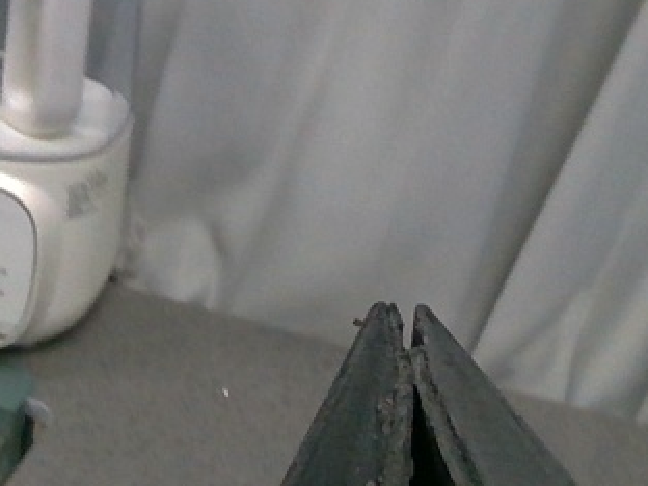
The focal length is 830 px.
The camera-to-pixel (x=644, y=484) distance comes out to 26.3 in.
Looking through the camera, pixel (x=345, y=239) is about 27.5 in away.
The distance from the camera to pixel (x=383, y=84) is 25.5 in.
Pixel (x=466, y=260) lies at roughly 27.3 in from the camera.
